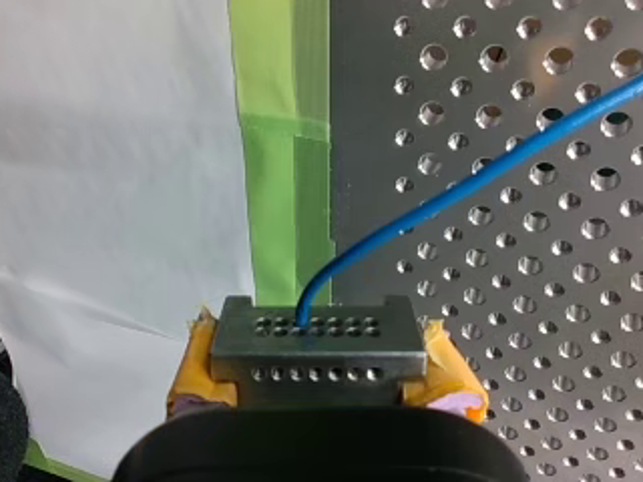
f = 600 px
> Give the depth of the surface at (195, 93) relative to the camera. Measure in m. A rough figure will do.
roughly 0.26 m
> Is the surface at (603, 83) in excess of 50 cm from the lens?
no
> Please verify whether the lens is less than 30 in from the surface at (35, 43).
yes
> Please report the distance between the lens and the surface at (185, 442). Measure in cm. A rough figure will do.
roughly 8 cm
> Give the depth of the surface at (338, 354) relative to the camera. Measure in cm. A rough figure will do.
roughly 11 cm
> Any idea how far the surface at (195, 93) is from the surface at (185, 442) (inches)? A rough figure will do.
roughly 8 in
